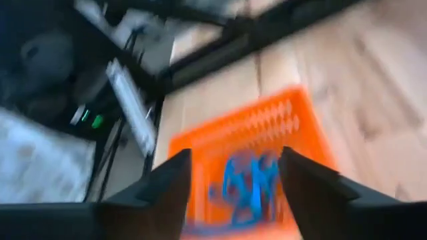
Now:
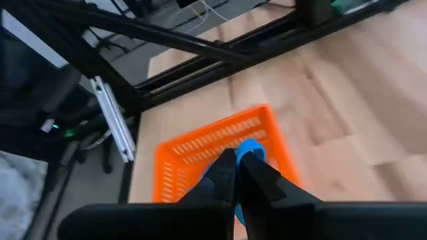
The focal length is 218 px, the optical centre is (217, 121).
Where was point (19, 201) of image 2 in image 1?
[73, 179]
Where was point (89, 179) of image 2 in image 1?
[129, 162]
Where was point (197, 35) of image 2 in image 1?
[221, 10]
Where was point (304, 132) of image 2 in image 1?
[352, 120]
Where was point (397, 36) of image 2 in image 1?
out of view
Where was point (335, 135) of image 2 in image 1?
[398, 125]
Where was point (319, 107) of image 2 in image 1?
[373, 88]
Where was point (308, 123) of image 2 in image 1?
[357, 109]
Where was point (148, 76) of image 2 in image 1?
[171, 59]
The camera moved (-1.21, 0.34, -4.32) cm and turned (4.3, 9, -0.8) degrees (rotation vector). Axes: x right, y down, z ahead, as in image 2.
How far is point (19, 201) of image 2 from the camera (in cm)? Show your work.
Same point in image 1: (73, 179)
Lens distortion: small
Corrected for the turn = (73, 179) rotated by (-4.3, -9, 0.8) degrees = (12, 203)
Parallax in x = 12 - 19 = -7 px, too small to triangulate
Depth by eye ~ 154.7 cm
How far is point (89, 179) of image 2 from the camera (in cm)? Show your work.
Same point in image 1: (129, 162)
Lens distortion: small
Corrected for the turn = (129, 162) rotated by (-4.3, -9, 0.8) degrees = (83, 182)
Parallax in x = 83 - 89 = -6 px, too small to triangulate
Depth by eye ~ 168.4 cm
